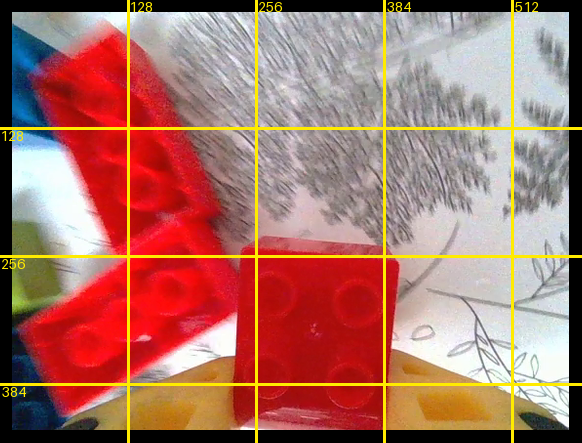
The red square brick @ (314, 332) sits 7.5 centimetres from the camera.
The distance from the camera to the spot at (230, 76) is 13.3 centimetres.
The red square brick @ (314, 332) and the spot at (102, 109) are 9.5 centimetres apart.
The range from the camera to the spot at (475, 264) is 11.3 centimetres.
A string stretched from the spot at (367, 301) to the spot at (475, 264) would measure 5.7 centimetres.
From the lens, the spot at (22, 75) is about 11.9 centimetres away.
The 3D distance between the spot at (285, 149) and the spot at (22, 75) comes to 8.4 centimetres.
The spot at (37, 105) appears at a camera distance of 12.2 centimetres.
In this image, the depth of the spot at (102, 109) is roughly 11.8 centimetres.
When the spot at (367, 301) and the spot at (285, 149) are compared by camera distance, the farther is the spot at (285, 149).
